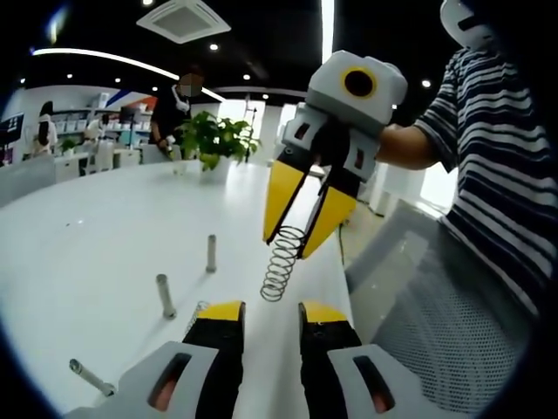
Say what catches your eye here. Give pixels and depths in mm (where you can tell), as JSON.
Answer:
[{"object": "upright pin", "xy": [211, 253], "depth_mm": 244}, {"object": "thin wire coil spring", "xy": [281, 266]}, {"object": "leafy plant", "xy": [218, 140], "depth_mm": 717}, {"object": "striped shirt", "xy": [497, 157]}, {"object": "short metal pins", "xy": [165, 295], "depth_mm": 146}]

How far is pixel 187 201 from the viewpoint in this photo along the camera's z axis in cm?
51.6

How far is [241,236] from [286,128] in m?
0.28

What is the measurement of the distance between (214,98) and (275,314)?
564.9 cm

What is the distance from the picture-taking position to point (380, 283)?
0.26m

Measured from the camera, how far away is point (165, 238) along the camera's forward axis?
30.1 centimetres

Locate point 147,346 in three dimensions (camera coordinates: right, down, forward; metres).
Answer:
(-0.125, 0.127, 0.112)

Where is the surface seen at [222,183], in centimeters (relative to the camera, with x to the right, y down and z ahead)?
(-24.2, -14.9, 80.9)

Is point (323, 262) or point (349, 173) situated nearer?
point (349, 173)

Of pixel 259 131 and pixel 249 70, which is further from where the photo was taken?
pixel 259 131

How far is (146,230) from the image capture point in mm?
307

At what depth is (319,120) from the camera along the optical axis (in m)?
0.14

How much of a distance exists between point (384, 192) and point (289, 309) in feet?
14.40

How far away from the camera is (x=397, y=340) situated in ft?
0.50

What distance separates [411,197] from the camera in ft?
10.25

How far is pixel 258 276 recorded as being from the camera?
26.8 centimetres

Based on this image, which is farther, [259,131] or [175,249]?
[259,131]

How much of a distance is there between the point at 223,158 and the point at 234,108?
478.4 centimetres
